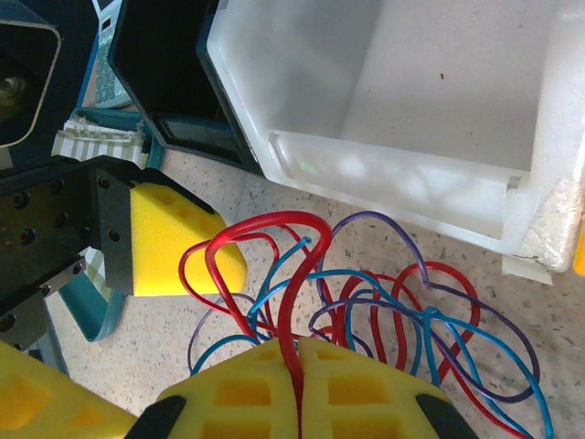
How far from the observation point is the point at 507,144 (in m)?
0.128

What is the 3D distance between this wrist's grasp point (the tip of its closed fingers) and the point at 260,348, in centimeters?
1.5

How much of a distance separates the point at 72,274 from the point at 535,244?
19.0 cm

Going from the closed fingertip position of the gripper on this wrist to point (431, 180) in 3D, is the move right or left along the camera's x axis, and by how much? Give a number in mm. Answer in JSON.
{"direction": "right", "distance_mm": 39}

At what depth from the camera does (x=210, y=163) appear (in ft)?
0.872

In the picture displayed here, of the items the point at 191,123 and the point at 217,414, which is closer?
the point at 217,414

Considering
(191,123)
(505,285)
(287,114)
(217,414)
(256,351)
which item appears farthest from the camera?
(191,123)

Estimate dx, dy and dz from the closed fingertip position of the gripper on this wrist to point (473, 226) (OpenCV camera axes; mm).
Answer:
(51, -34, 10)

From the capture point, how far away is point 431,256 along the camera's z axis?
0.472 feet

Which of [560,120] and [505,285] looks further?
[505,285]

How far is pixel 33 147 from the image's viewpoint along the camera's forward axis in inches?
22.79

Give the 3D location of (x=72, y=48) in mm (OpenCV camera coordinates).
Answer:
(-353, -280, 565)

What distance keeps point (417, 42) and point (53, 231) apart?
0.581 ft

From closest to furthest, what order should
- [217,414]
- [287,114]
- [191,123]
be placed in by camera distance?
[217,414] < [287,114] < [191,123]

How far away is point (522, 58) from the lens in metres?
0.129

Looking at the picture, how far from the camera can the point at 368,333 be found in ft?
0.516

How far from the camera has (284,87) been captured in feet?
0.495

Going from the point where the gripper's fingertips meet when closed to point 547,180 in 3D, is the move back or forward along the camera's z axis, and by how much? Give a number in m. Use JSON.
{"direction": "back", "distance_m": 0.017}

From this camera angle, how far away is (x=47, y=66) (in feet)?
0.385

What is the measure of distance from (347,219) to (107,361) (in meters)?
0.292

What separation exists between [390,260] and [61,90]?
2.095 ft

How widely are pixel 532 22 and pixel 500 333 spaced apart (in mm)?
112

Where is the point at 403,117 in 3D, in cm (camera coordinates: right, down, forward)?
(4.9, -4.7, 15.9)

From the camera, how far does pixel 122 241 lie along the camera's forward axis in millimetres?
168

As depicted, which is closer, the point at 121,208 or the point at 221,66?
the point at 221,66

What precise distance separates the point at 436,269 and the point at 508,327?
0.103 ft

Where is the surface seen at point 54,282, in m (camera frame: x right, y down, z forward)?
(-0.108, 0.027, 0.160)
